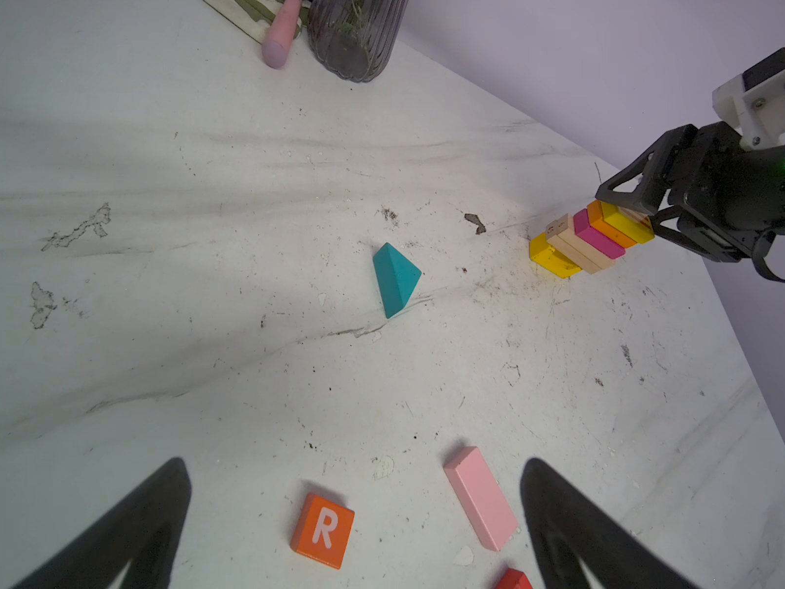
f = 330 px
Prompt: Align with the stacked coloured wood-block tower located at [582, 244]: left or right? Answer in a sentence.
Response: With the gripper as reference, the stacked coloured wood-block tower located at [582, 244] sits to the right.

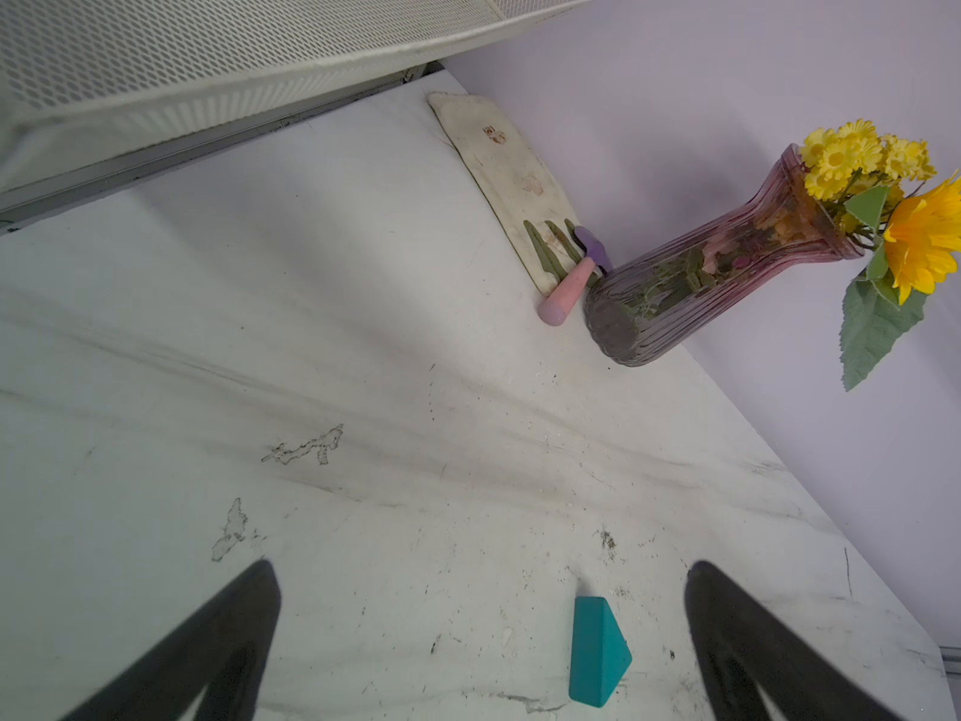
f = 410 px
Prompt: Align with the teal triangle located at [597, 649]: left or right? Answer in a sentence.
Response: With the gripper as reference, the teal triangle located at [597, 649] sits to the right.

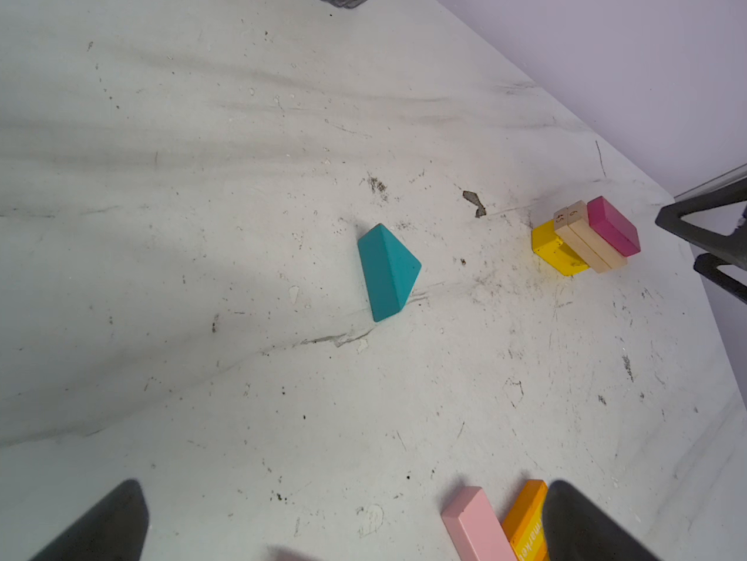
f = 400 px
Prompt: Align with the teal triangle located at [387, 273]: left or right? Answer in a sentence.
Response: With the gripper as reference, the teal triangle located at [387, 273] sits to the right.

